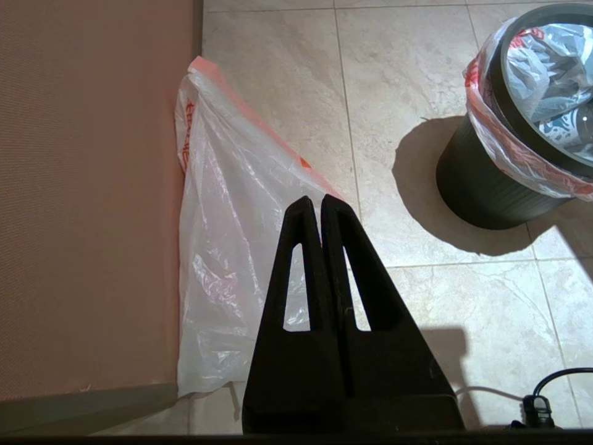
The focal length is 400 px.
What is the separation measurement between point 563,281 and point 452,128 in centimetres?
34.8

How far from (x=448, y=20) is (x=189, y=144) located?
72.1 centimetres

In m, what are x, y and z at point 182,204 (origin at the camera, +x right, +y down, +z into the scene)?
(-0.145, -0.023, 0.508)

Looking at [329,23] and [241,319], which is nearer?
[241,319]

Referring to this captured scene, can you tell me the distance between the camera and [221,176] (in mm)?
517

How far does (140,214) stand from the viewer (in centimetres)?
39.1

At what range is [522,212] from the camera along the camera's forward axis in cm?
66.0

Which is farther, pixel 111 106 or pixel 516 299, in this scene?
pixel 516 299

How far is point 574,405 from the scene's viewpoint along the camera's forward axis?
2.158 feet

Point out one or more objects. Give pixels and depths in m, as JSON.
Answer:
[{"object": "bin", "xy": [479, 191], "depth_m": 0.661}]

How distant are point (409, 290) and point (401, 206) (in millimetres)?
156

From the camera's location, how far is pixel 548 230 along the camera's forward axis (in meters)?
0.756

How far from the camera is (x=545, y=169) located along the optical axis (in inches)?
19.45

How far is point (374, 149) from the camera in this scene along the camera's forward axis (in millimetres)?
796

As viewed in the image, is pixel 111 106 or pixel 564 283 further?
pixel 564 283

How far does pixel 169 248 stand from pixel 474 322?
0.518 metres

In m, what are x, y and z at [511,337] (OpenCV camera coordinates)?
(0.357, 0.193, 0.689)

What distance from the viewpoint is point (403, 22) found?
0.926 meters
